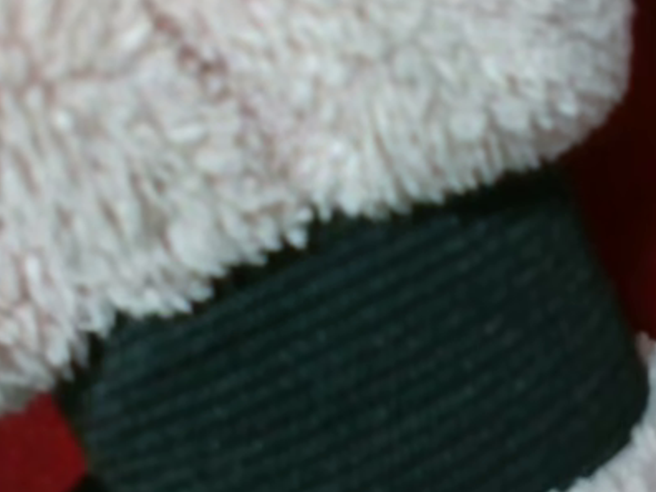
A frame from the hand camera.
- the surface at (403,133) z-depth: 74 millimetres
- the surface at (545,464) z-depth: 80 millimetres
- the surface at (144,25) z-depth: 71 millimetres
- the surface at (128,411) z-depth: 78 millimetres
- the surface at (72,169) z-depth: 71 millimetres
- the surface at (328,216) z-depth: 76 millimetres
